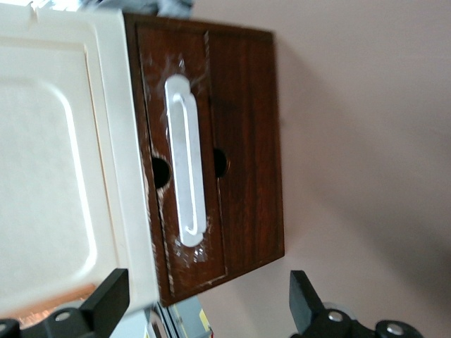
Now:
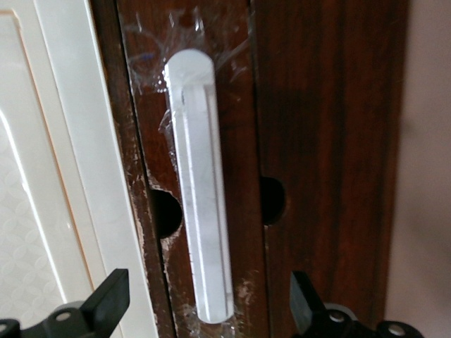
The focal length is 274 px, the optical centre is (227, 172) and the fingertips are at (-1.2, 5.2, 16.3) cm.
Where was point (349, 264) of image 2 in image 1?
[263, 202]
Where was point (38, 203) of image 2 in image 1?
[82, 165]
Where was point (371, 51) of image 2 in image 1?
[262, 84]
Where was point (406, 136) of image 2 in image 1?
[282, 127]
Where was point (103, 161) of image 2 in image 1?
[127, 137]
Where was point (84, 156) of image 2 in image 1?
[115, 133]
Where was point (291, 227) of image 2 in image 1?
[231, 179]
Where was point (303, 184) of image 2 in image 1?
[236, 153]
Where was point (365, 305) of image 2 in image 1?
[274, 228]
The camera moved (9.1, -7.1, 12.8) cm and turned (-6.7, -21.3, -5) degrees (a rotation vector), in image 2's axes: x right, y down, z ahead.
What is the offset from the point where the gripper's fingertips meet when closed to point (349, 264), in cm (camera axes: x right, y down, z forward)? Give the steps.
In image 1: (263, 202)
Lens distortion: small
Without the rotation = (263, 202) rotated by (6.7, 21.3, 5) degrees = (375, 180)
Disparity in y = 180 − 264 = -84 px
Pixels from centre = 180 − 172 = 8 px
Depth = (focal length × move down − pixels from centre × move ahead) ÷ disparity = (274 × (-7.1) − 8 × 12.8) ÷ (-84) = (-1945.4 − 102.4) ÷ (-84) = -2047.8 ÷ (-84) = 24.4 cm
Right of the camera = (x − centre x) × depth ÷ focal length = (349 − 227) × 24.4 ÷ 274 = 10.9 cm
Down from the camera = (y − centre y) × depth ÷ focal length = (264 − 172) × 24.4 ÷ 274 = 8.2 cm
Offset = (right, down, depth) − fingertips = (10.9, 8.2, 24.4) − (-1.2, 5.2, 16.3) = (12.1, 3.0, 8.1) cm
Between the fingers? no
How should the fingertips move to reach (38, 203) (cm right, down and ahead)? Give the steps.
In image 1: (82, 165)
Lens distortion: small
Without the rotation = (82, 165) rotated by (6.7, 21.3, 5) degrees = (197, 128)
Disparity in x = 197 − 38 = 159 px
Pixels from centre = 197 − 227 = -30 px
Depth = (focal length × move right − pixels from centre × move ahead) ÷ disparity = (274 × 9.1 − (-30) × 12.8) ÷ 159 = (2493.4 − (-384)) ÷ 159 = 2877.4 ÷ 159 = 18.1 cm
Right of the camera = (x − centre x) × depth ÷ focal length = (38 − 227) × 18.1 ÷ 274 = -12.5 cm
Down from the camera = (y − centre y) × depth ÷ focal length = (203 − 172) × 18.1 ÷ 274 = 2.0 cm
Offset = (right, down, depth) − fingertips = (-12.5, 2.0, 18.1) − (-1.2, 5.2, 16.3) = (-11.3, -3.2, 1.8) cm
Between the fingers? no
